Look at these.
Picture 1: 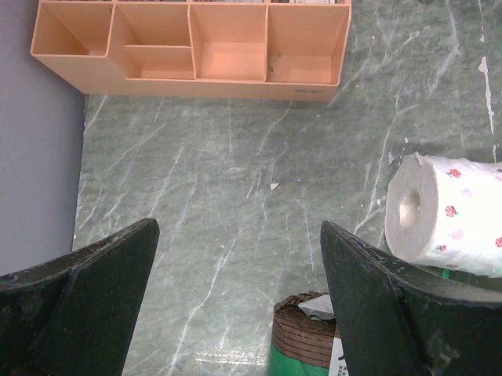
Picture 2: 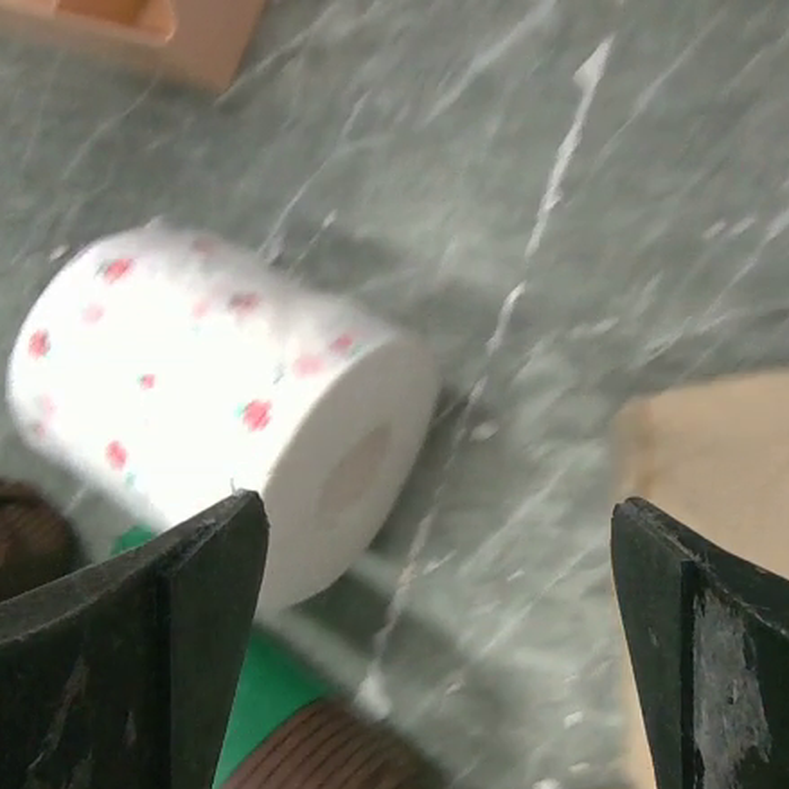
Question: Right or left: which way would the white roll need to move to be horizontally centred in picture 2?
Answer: right

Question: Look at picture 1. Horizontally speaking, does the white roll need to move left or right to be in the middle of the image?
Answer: left

